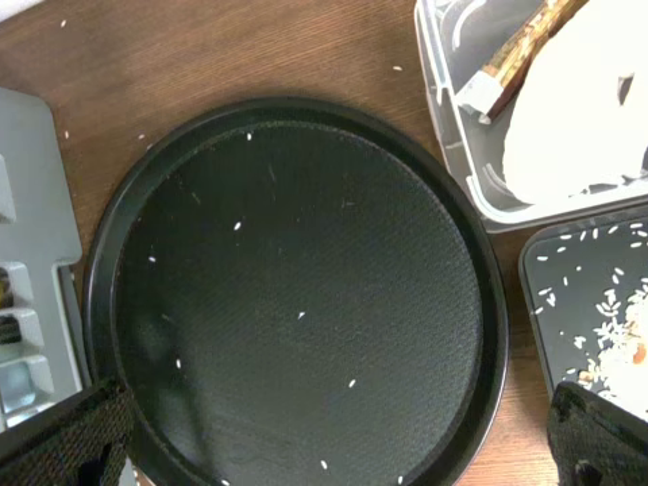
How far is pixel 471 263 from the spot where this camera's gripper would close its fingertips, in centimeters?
25.1

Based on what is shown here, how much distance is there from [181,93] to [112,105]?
0.075 metres

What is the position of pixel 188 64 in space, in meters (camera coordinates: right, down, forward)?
(-0.122, -0.161, 0.397)

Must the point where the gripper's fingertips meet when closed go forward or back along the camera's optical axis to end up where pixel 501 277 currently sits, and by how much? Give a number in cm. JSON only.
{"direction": "forward", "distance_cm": 21.1}

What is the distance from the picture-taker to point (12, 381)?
34.7cm

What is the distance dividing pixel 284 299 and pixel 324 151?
126mm

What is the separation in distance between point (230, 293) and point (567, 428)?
323mm

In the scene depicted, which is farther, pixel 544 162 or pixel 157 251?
pixel 157 251

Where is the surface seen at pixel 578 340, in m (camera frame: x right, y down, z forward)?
(0.180, 0.069, 0.302)

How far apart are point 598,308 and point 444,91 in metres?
0.191

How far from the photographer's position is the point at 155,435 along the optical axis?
40.4cm

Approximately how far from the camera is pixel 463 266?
0.323 m

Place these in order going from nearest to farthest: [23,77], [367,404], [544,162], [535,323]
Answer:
1. [544,162]
2. [535,323]
3. [367,404]
4. [23,77]

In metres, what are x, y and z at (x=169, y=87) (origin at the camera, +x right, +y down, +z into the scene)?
(-0.141, -0.142, 0.402)

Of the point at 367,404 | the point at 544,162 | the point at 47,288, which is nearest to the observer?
the point at 544,162

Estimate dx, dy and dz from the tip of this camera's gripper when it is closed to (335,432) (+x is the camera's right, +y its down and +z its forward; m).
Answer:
(0.007, 0.119, 0.259)

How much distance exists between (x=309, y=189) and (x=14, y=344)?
271 millimetres

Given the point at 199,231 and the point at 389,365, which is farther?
the point at 199,231

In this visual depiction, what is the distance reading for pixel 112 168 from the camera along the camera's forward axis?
420mm

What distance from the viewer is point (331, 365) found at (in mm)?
355

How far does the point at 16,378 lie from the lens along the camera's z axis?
1.151 feet

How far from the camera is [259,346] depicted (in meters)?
0.374

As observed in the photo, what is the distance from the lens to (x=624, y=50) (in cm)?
26.5

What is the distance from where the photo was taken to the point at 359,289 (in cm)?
34.7

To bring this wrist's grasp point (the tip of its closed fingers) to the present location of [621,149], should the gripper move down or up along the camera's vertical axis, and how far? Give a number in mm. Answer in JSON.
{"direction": "up", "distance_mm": 90}

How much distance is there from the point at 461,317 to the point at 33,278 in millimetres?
351
